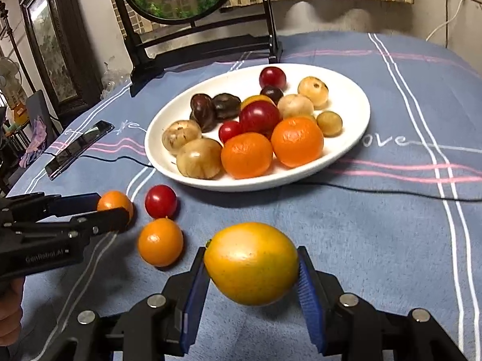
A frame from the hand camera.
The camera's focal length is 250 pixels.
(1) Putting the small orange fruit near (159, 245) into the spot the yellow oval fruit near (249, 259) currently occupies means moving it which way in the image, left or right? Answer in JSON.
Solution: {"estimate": "right"}
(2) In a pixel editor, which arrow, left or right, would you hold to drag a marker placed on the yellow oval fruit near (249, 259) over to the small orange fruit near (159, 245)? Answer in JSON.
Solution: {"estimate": "left"}
